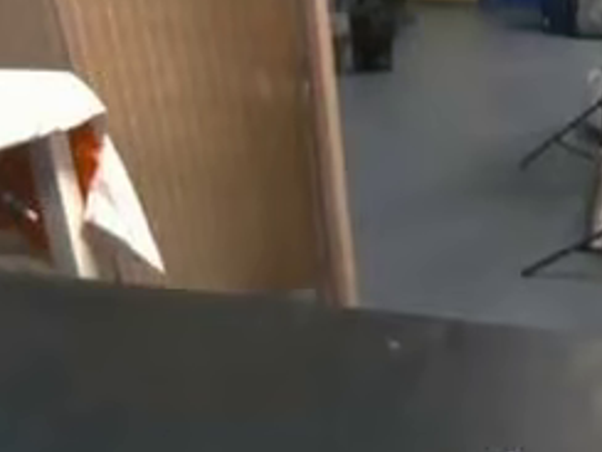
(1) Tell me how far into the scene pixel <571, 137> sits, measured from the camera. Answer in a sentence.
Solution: Measured from the camera, pixel <571, 137> is 3.57 metres away.
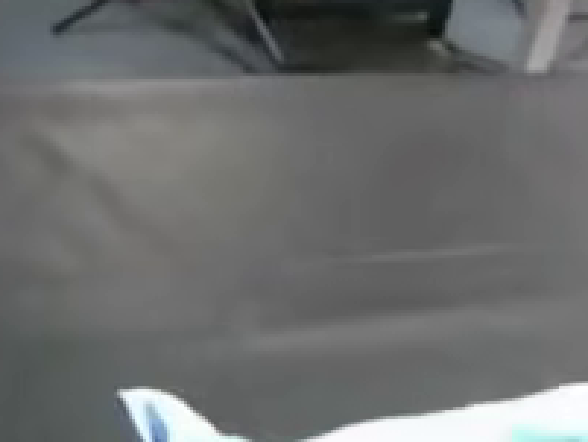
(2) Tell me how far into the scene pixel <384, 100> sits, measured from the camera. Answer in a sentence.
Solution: Measured from the camera, pixel <384, 100> is 0.51 metres away.
